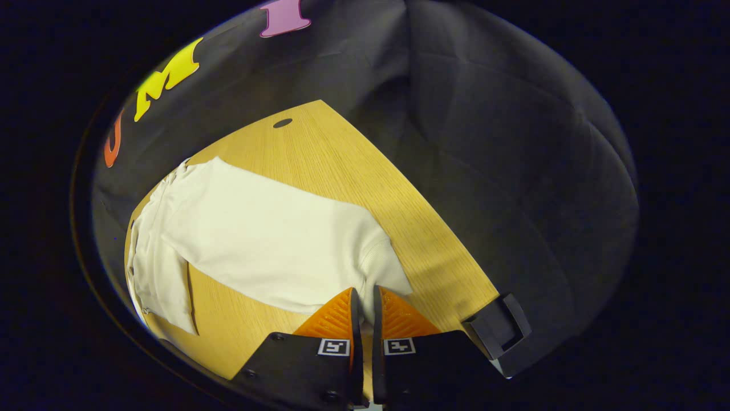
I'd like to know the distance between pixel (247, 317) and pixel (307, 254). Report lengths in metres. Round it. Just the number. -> 0.10
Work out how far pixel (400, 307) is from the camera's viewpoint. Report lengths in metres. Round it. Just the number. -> 0.10
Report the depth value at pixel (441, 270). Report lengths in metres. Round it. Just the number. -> 0.15
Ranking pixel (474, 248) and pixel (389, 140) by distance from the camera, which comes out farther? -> pixel (389, 140)
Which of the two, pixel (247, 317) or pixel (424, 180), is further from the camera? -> pixel (424, 180)
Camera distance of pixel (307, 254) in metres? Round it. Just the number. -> 0.16
